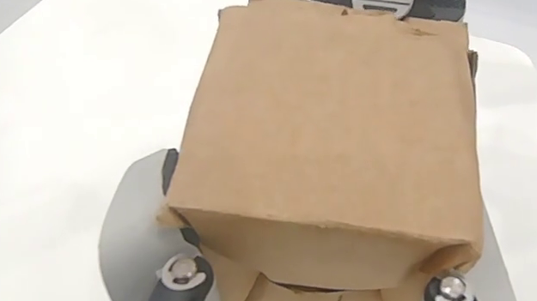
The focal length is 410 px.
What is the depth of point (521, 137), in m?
0.438
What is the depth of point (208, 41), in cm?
43.8
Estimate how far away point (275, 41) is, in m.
0.117
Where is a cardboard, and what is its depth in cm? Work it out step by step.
Location: (327, 173)
Endpoints: (181, 150), (481, 201)
Apparent size = sqrt((481 - 181)^2 + (201 - 150)^2) = 304 px
True size ≈ 7.2 cm
Distance from the camera = focal length * true size / apparent size = 410 * 7.2 / 304 = 9.7 cm
